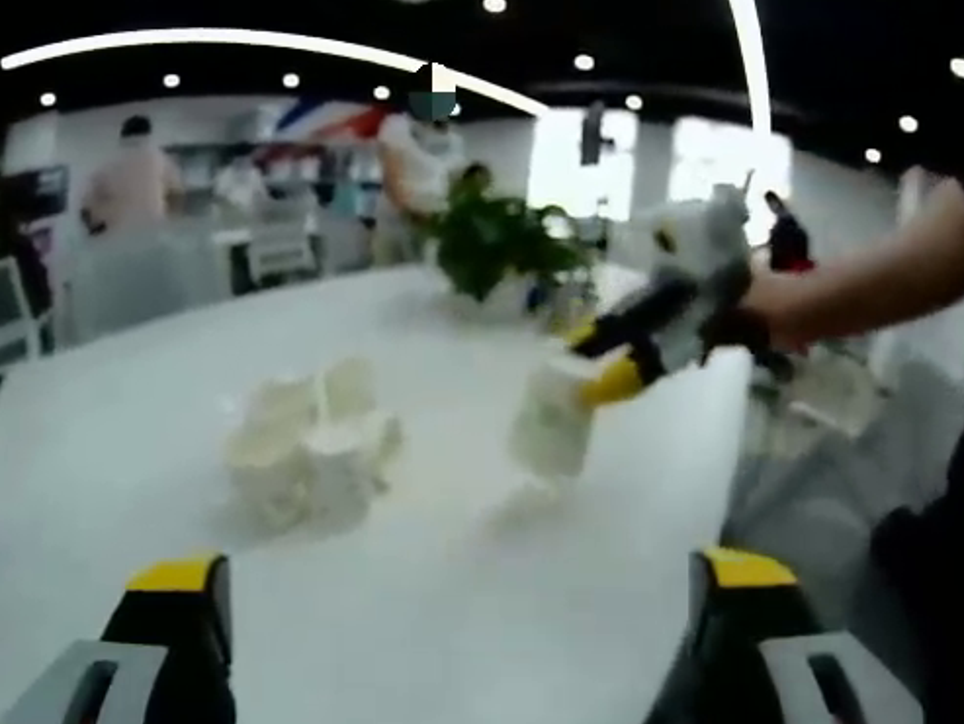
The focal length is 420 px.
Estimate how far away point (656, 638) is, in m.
0.25
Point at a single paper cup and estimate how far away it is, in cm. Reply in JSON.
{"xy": [552, 425], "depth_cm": 30.6}
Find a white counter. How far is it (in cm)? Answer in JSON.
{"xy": [427, 664], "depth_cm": 24.3}
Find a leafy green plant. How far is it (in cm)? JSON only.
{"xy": [501, 243], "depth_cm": 80.7}
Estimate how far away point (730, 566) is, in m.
0.08
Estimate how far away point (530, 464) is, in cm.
32.3
